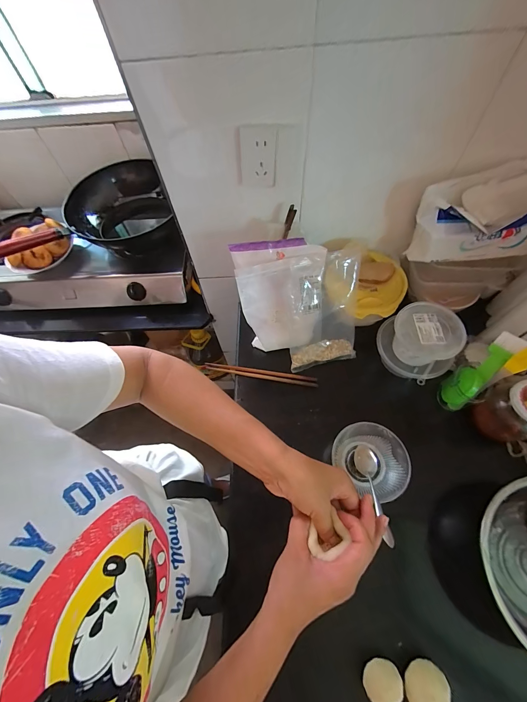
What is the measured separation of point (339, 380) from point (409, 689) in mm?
436

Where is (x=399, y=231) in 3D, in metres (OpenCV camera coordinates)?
(0.280, -0.246, 0.594)

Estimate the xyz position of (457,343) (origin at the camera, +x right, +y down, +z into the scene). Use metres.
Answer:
(0.320, -0.010, 0.473)

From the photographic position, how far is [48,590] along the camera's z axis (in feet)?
0.531

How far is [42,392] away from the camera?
20.8 centimetres

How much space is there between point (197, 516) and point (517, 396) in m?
0.513

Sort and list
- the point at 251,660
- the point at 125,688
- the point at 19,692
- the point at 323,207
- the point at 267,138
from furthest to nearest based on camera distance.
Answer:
the point at 323,207, the point at 267,138, the point at 251,660, the point at 125,688, the point at 19,692

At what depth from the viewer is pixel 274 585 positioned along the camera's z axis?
11.08 inches

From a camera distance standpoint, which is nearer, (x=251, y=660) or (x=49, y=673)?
(x=49, y=673)

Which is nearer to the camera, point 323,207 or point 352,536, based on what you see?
point 352,536

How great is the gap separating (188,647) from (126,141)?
1.149 m

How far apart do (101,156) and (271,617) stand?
1193mm

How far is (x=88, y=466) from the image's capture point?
21.5cm

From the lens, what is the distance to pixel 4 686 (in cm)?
13.4

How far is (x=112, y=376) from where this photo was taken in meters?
0.278

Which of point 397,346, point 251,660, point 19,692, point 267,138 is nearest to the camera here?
point 19,692

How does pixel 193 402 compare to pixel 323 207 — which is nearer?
pixel 193 402

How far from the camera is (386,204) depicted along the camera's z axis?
1.827 ft

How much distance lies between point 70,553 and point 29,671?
0.051 meters

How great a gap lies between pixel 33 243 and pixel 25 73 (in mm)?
640

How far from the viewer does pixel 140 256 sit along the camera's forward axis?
2.744 ft

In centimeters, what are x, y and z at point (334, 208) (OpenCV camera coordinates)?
(16.2, -32.5, 66.0)

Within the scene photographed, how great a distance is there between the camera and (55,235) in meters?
0.724
